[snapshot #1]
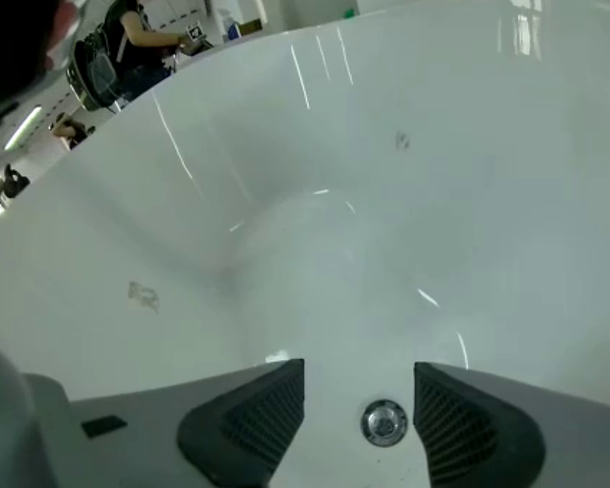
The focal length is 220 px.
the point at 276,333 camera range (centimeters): 44.0
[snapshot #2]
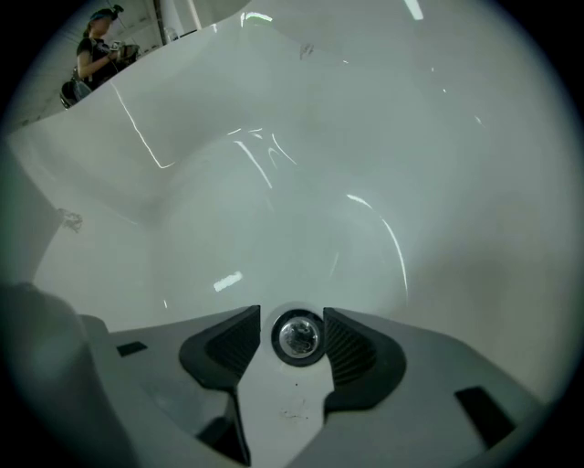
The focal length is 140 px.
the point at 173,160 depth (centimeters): 36.7
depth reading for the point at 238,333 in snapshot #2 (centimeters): 6.7
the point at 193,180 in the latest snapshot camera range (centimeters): 32.5
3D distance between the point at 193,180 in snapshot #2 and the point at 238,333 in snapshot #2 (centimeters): 41.7
